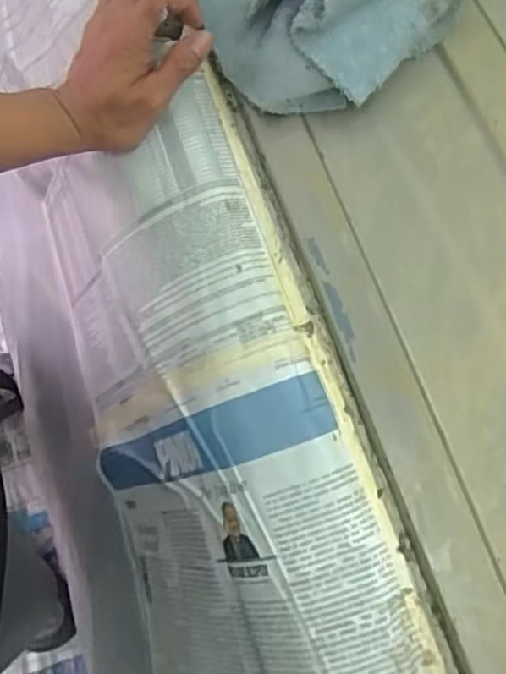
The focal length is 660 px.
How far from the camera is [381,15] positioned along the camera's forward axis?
0.416 metres

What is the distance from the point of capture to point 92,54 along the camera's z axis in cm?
42.4

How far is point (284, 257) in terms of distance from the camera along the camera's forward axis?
457mm

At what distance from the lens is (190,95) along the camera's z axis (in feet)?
1.513

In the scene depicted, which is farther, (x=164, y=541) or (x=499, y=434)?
(x=164, y=541)

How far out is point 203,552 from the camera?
0.496 meters

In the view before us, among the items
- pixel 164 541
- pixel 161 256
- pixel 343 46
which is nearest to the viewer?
pixel 343 46

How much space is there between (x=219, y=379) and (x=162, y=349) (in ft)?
0.177

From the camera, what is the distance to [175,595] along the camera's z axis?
55.0 centimetres

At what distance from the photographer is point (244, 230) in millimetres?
453

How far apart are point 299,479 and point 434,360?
11.2 cm

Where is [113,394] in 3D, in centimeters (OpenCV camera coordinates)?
(-12.0, 4.4, 58.8)

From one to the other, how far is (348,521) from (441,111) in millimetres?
280

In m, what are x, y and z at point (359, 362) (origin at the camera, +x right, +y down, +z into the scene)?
(0.068, 0.012, 0.436)

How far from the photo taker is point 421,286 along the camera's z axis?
438 millimetres

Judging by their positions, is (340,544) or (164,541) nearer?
(340,544)

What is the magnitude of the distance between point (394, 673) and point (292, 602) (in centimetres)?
6.5

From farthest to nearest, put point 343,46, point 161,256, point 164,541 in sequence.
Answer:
point 164,541 → point 161,256 → point 343,46

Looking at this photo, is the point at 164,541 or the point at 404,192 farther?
the point at 164,541

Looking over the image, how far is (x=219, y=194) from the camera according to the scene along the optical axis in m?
0.450

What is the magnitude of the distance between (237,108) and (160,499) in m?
0.303

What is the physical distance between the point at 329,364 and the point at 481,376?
0.095 meters

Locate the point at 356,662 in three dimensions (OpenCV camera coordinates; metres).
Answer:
(0.058, 0.176, 0.421)
